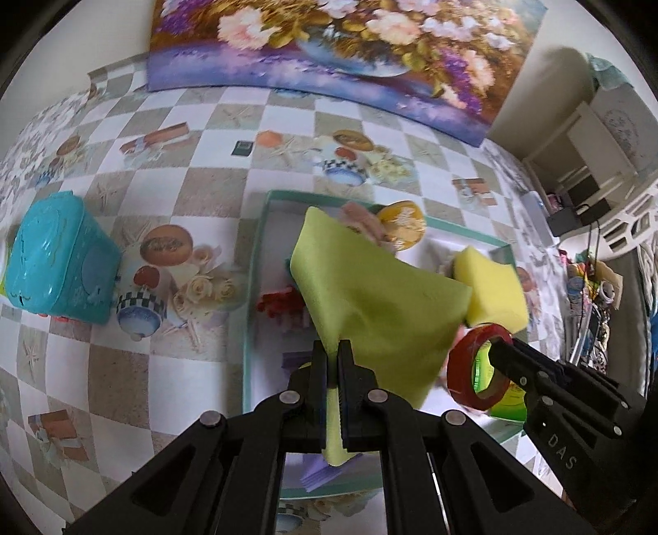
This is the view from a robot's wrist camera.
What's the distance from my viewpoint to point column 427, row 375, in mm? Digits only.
130
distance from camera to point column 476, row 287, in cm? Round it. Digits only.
19
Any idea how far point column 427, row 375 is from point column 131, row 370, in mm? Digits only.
213
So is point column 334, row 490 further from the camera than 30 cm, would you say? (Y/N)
N
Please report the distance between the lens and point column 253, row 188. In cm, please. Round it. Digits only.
22
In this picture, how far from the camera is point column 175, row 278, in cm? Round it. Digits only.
18
